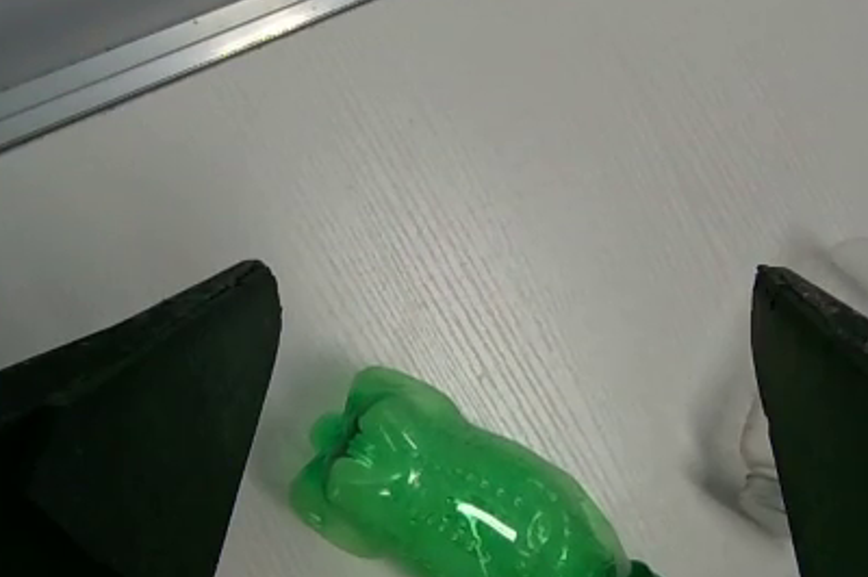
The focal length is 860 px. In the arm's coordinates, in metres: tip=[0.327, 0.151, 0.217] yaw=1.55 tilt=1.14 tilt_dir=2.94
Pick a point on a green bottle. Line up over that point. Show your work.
Green bottle: pixel (411, 484)
Where the gripper would land: (337, 335)
Error right in the picture ≈ 0.018 m
Error up in the picture ≈ -0.051 m
Picture right, in the arm's axes = (cos(yaw), sin(yaw)) = (cos(1.55), sin(1.55)) = (0.021, 1.000)
Picture up, in the arm's axes = (-sin(yaw), cos(yaw)) = (-1.000, 0.021)
Move = error right × picture right + error up × picture up = 0.018 × (0.021, 1.000) + (-0.051) × (-1.000, 0.021) = (0.051, 0.017) m
New position = tip + move = (0.327, 0.151) + (0.051, 0.017) = (0.378, 0.168) m
Length of the move = √(0.051² + 0.017²) = 0.054 m
Already lined up (within 0.02 m)? 0.054 ≥ 0.02, so no
